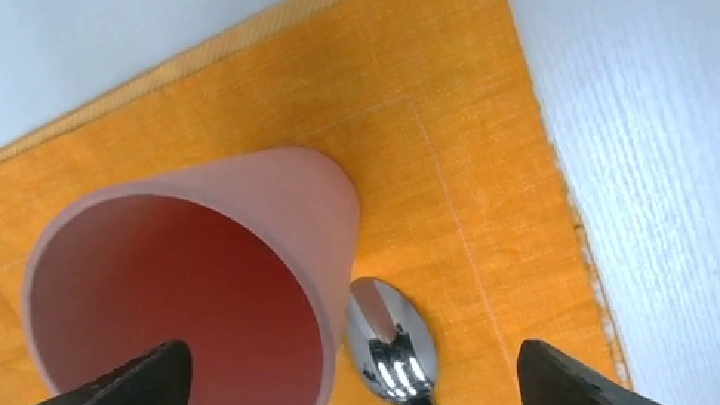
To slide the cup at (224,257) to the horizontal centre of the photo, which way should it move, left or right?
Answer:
right
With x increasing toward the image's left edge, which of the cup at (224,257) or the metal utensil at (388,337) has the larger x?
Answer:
the cup
